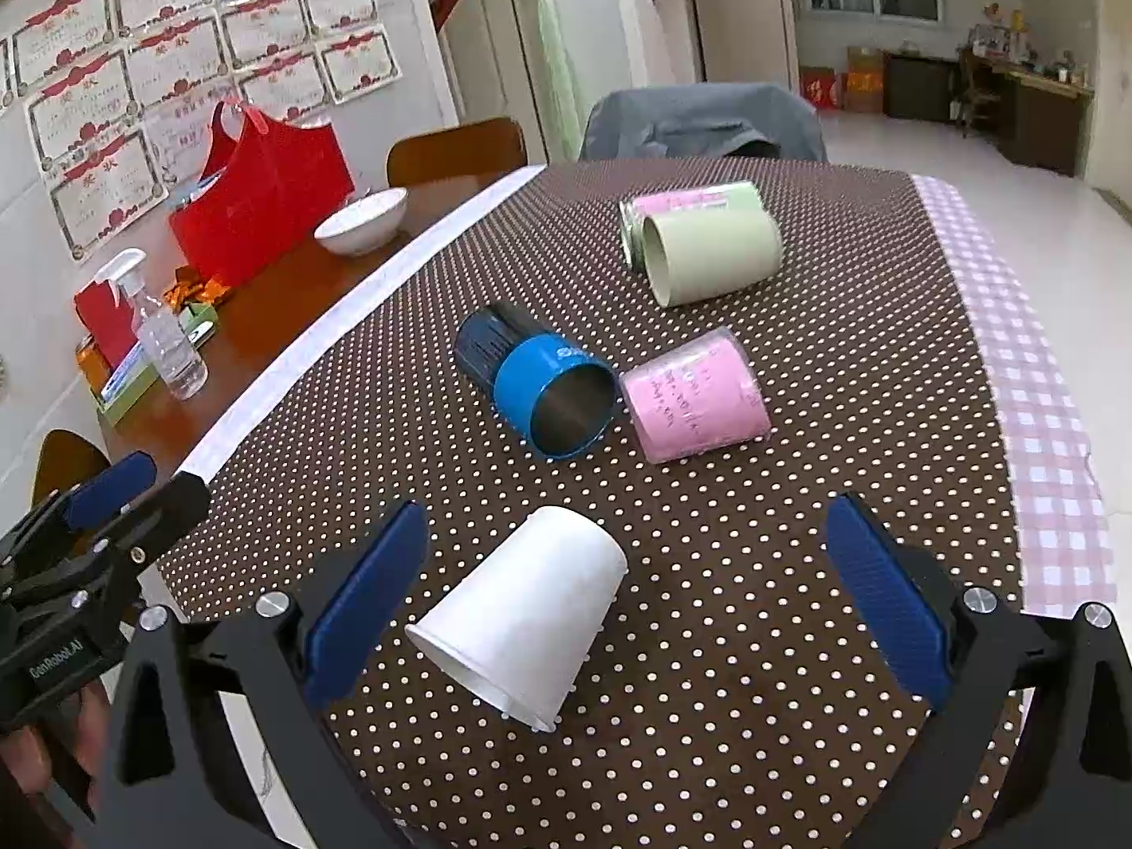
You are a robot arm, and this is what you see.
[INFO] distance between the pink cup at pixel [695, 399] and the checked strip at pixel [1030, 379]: 0.27 metres.
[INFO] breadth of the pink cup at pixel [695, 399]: 0.07 metres.
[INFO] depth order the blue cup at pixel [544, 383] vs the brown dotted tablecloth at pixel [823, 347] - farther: The brown dotted tablecloth.
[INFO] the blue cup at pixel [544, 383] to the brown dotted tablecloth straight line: 0.21 metres.
